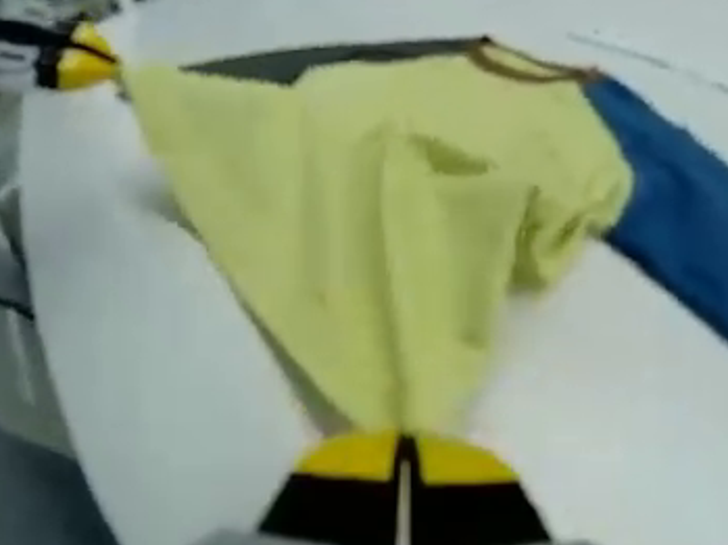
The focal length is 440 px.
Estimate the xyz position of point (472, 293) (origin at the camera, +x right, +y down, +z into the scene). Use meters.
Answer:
(0.042, 0.009, 0.168)

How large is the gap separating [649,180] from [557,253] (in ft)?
0.311

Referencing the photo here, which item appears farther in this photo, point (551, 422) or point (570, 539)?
point (551, 422)

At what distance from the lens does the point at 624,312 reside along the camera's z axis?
0.182 m

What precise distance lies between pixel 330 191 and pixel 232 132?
90mm

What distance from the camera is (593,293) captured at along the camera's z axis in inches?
7.58

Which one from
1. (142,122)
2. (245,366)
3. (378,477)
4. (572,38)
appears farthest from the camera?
(572,38)

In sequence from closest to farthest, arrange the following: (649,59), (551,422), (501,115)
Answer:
(551,422) < (501,115) < (649,59)

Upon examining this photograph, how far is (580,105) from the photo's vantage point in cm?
29.8

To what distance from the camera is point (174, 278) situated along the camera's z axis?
9.87 inches

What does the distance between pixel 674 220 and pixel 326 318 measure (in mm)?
202

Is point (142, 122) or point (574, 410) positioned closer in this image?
point (574, 410)

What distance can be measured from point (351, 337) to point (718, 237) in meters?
0.214

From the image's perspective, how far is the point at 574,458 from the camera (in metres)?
0.146

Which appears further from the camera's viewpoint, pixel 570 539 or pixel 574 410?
pixel 574 410

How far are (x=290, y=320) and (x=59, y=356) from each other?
166 mm

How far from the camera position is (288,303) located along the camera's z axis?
0.202 m

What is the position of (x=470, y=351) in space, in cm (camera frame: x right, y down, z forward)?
(4.1, 3.1, 16.4)

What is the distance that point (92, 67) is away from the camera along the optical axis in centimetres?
24.5

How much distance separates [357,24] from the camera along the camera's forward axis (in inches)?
20.20

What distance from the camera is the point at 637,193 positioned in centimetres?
22.0

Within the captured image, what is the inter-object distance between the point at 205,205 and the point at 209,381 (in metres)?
0.113

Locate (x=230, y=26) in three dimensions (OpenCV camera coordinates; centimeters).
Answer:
(-23.9, -41.6, 64.3)
